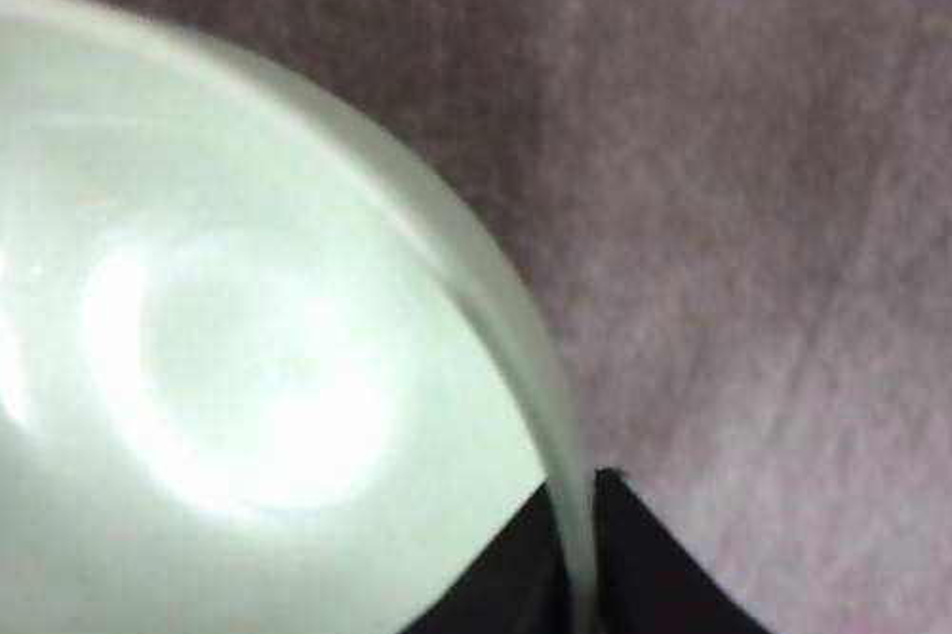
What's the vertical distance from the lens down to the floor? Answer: about 14.4 cm
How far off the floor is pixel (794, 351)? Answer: about 0.0 cm
